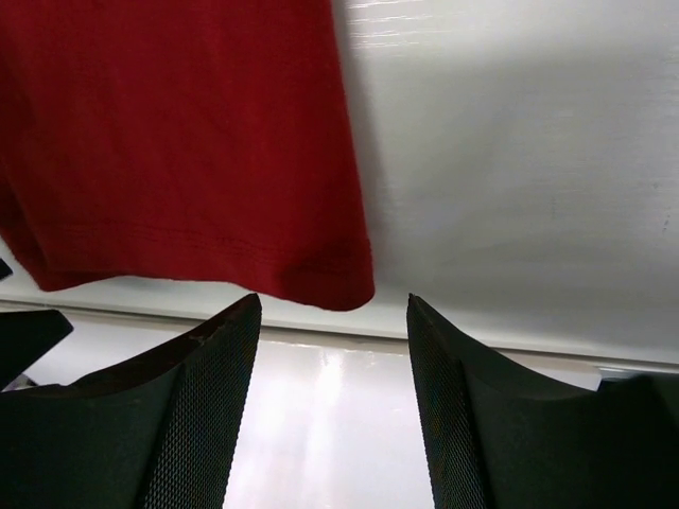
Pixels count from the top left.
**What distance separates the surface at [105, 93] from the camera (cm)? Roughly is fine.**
About 13 cm.

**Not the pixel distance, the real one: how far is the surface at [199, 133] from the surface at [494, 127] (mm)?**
About 90 mm.

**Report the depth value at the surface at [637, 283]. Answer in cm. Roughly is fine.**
About 14 cm.

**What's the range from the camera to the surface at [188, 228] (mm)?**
About 160 mm.

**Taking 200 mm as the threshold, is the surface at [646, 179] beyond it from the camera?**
No.

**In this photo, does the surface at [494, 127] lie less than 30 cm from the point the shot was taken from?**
Yes.

